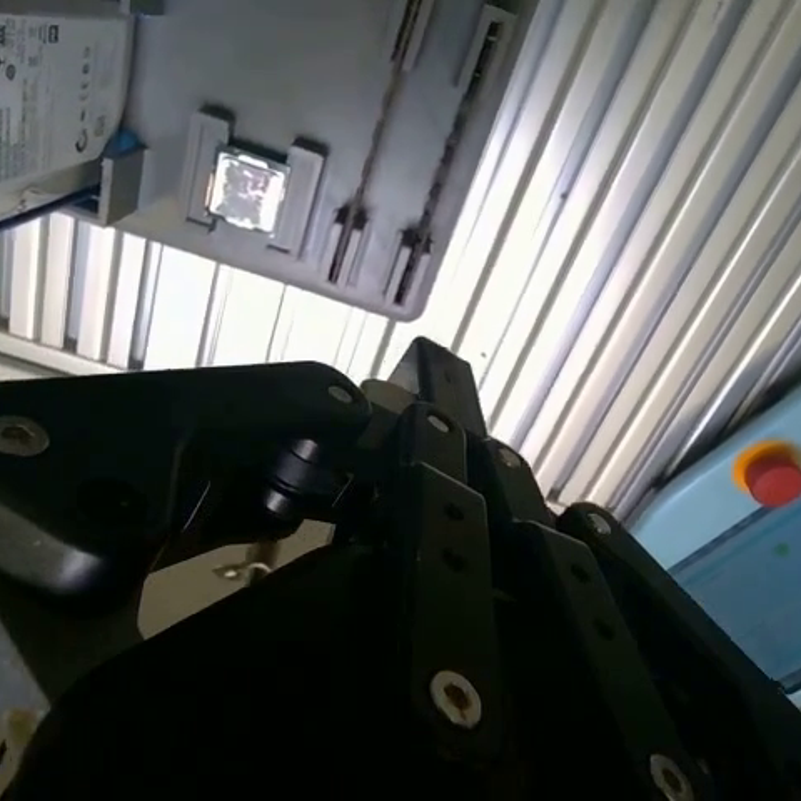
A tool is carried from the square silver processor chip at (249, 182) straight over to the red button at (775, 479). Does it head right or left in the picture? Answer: right
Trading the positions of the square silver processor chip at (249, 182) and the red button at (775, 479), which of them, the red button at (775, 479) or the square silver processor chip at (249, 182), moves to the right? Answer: the square silver processor chip
